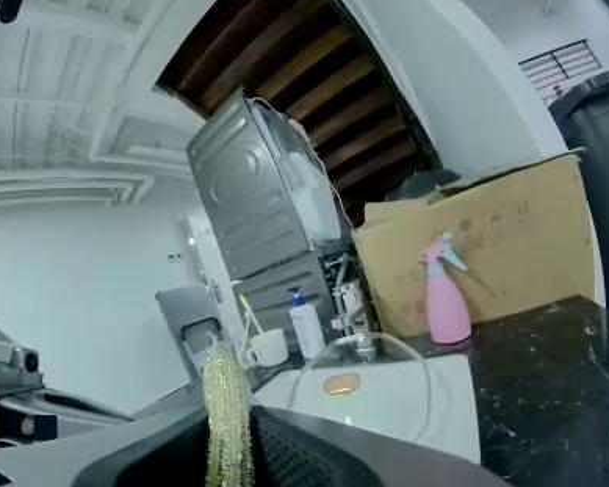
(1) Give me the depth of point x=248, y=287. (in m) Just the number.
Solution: 1.11
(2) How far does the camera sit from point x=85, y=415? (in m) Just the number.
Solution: 0.09
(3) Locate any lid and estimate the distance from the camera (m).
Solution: x=368, y=359, 0.52 m
